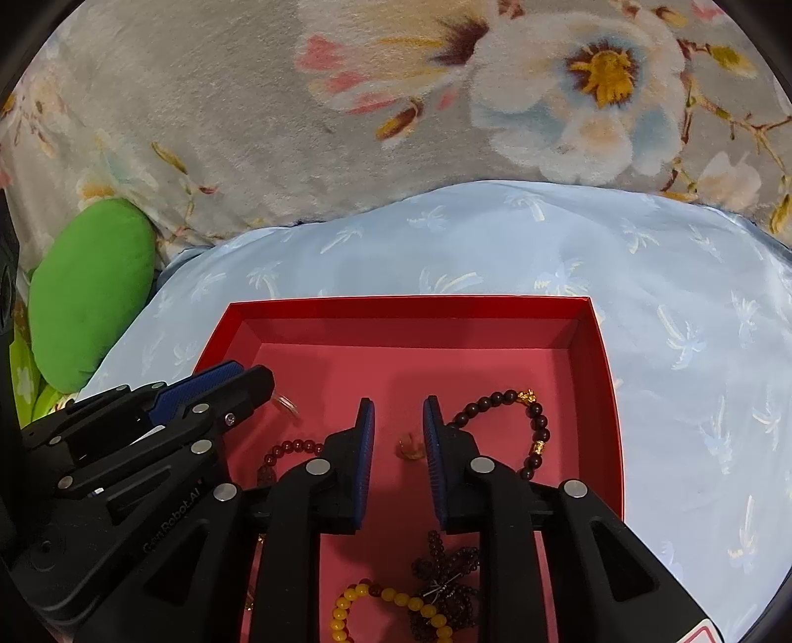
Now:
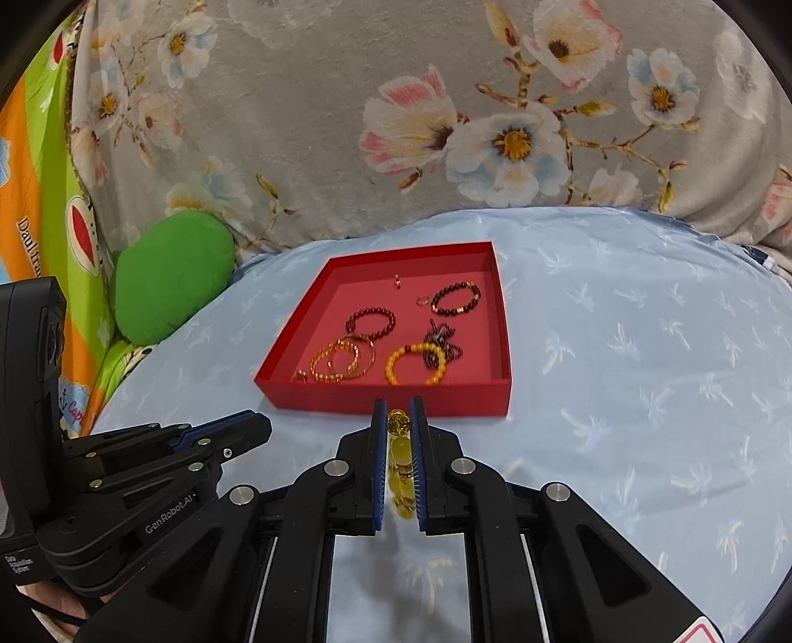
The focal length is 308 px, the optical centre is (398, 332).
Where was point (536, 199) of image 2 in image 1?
[623, 176]
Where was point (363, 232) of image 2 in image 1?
[323, 212]
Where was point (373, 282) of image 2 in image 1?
[318, 351]
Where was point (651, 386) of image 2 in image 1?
out of view
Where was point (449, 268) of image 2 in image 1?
[480, 339]
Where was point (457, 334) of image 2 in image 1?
hidden
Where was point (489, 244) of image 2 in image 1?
[585, 304]
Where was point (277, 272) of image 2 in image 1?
[185, 299]
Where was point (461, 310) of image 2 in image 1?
hidden
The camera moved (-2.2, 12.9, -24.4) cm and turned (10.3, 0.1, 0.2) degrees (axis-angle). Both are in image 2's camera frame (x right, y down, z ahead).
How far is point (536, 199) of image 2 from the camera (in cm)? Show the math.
Same point in image 1: (623, 176)
Lens distortion: too large to triangulate
Depth by eye: about 49.6 cm
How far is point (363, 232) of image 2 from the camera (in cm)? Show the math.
Same point in image 1: (323, 212)
Lens distortion: too large to triangulate
Depth by eye: about 61.9 cm
